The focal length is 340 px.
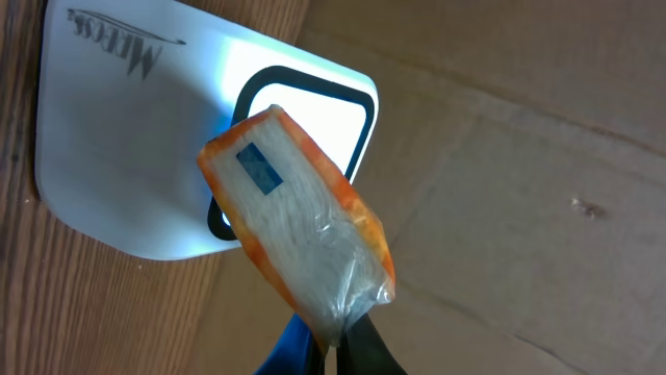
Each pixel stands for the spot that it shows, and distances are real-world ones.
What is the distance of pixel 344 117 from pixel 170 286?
17.4 cm

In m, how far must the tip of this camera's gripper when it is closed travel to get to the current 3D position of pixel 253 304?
0.23

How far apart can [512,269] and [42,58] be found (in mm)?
269

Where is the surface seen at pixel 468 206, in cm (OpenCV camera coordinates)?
(9.7, 1.4, 23.4)

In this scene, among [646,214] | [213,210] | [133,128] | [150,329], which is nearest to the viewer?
[133,128]

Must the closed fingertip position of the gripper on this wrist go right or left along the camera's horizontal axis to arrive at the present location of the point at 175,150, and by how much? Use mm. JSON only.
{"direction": "left", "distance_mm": 51}

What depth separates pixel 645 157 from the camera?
0.20 metres

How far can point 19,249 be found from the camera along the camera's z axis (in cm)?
13.3

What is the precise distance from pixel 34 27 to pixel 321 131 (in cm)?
10.5

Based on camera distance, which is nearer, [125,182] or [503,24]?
[125,182]

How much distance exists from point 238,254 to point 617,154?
0.29 m

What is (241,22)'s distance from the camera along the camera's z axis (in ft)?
0.63

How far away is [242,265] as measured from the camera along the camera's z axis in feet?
0.98

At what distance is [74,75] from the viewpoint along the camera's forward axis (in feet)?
0.35

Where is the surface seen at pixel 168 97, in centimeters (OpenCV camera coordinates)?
(-5.1, -2.8, 10.5)

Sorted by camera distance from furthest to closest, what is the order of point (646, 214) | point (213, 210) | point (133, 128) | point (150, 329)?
point (150, 329), point (646, 214), point (213, 210), point (133, 128)

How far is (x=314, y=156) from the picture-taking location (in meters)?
0.09

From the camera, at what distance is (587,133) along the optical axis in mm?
209

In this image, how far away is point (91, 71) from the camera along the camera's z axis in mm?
106

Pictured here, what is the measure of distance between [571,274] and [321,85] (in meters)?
0.21

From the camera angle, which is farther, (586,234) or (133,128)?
(586,234)

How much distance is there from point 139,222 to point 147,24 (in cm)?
6.5

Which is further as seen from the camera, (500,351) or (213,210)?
(500,351)

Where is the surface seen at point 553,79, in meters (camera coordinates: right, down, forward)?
(0.141, -0.067, 0.212)

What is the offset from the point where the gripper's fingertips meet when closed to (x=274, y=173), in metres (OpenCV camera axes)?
(-0.014, -0.038, -0.011)

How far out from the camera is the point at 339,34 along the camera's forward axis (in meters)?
0.25

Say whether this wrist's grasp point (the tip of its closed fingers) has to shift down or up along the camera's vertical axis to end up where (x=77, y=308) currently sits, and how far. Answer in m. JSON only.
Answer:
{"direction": "down", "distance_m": 0.028}
